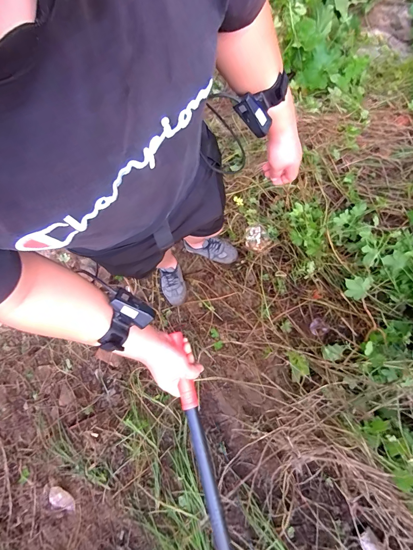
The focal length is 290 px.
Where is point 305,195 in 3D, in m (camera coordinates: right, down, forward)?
(0.413, -0.332, 1.226)

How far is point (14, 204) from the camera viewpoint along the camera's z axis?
208mm

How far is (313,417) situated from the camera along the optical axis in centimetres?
74.9

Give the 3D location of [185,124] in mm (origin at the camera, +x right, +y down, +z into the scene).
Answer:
(-20, -139, 269)

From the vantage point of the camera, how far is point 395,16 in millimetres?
1697

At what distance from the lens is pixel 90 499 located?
1.038 m

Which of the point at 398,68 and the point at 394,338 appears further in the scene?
the point at 398,68

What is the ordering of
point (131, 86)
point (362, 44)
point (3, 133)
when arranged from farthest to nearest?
1. point (362, 44)
2. point (131, 86)
3. point (3, 133)

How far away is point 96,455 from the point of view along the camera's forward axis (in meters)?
1.094

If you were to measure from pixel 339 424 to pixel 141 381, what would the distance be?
716 millimetres

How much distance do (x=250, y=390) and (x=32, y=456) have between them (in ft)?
2.892

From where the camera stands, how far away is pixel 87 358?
124.5 cm

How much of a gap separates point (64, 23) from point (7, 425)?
1463mm

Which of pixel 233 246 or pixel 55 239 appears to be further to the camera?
pixel 233 246

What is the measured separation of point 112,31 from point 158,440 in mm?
1148

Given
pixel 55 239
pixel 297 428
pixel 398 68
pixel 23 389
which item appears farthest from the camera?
pixel 398 68

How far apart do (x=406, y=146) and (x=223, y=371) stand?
1.229 m

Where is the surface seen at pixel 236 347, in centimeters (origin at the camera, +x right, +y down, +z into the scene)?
(11.3, 27.6, 112.3)

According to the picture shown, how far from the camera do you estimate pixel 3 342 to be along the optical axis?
1430 millimetres

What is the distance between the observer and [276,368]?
102.2cm

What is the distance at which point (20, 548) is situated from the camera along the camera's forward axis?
1.048 meters

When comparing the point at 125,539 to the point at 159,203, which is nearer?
the point at 159,203

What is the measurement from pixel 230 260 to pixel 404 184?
0.773 meters
